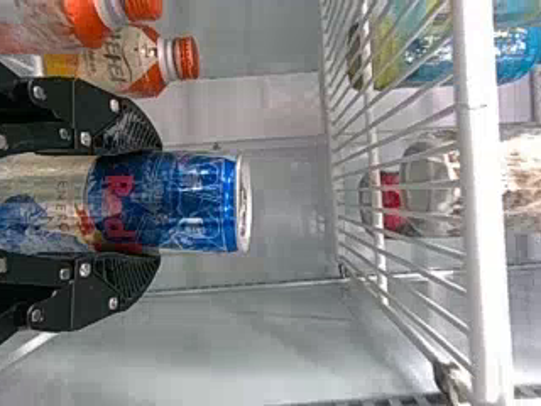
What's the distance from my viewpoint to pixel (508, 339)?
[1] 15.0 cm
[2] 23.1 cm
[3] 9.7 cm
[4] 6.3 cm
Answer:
1
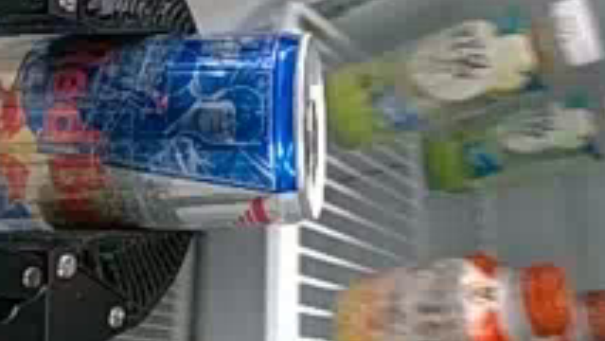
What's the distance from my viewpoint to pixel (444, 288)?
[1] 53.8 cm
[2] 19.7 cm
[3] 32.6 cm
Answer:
3
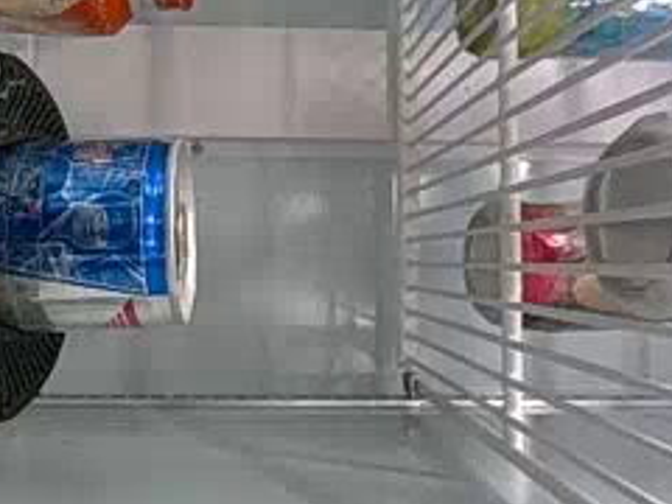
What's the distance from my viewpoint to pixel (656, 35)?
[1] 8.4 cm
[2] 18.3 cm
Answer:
2
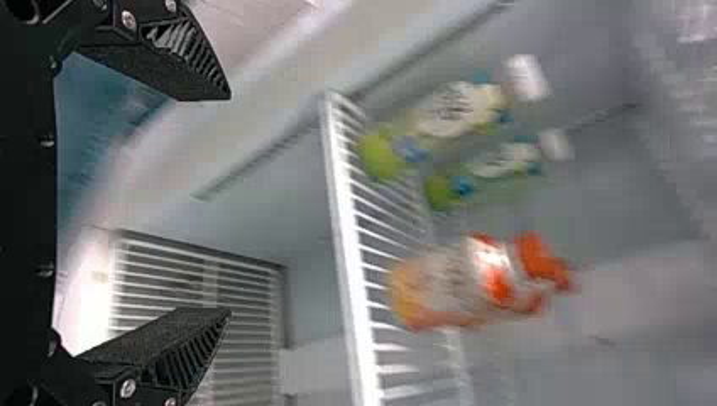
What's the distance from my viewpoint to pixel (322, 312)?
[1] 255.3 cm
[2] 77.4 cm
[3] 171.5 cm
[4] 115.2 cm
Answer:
2
